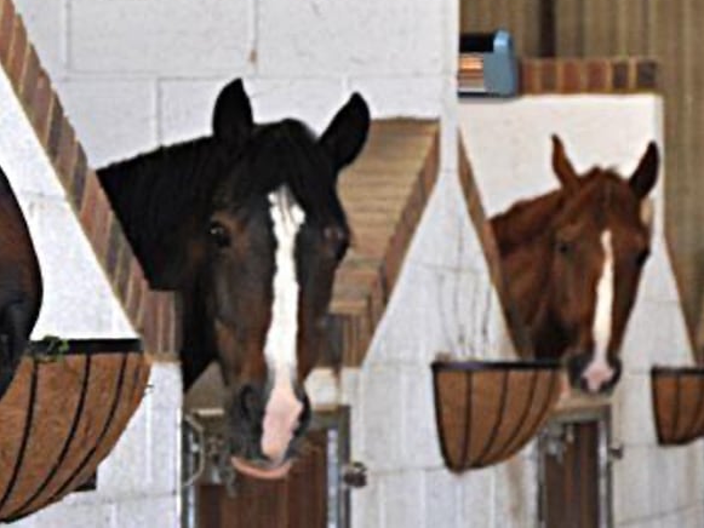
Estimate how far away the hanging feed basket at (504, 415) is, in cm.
549.2
